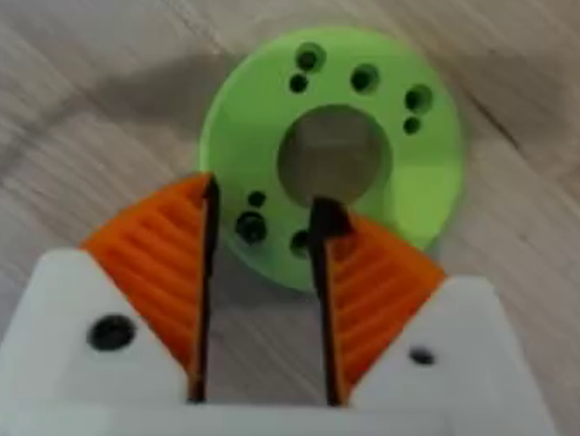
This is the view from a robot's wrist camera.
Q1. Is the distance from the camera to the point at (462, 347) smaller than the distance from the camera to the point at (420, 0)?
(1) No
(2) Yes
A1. 2

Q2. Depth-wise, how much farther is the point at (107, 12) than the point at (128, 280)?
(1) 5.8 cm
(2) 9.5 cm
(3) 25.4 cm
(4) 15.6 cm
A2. 1

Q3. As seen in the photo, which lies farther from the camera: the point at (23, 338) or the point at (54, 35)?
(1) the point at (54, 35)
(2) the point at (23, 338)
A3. 1

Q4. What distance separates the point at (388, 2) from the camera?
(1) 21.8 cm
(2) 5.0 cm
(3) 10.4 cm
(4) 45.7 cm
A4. 1

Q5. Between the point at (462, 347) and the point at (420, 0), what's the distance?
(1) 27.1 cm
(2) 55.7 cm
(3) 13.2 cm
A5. 3

